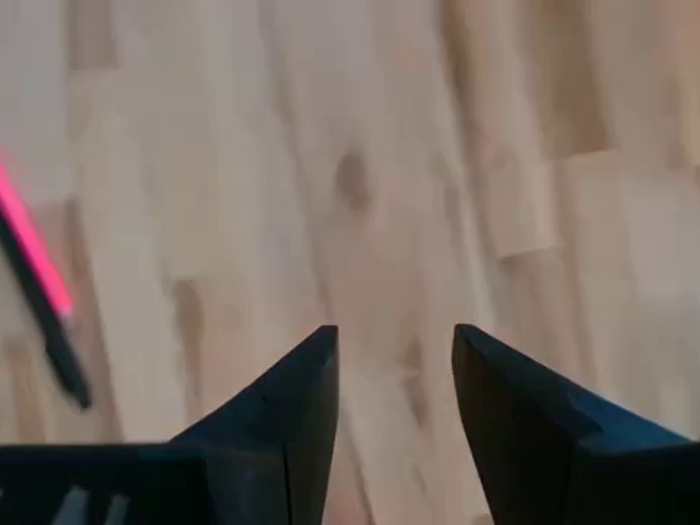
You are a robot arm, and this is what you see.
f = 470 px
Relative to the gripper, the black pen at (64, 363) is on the left.
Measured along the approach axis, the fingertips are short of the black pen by 5.2 inches.
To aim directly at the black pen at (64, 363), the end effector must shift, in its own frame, down.
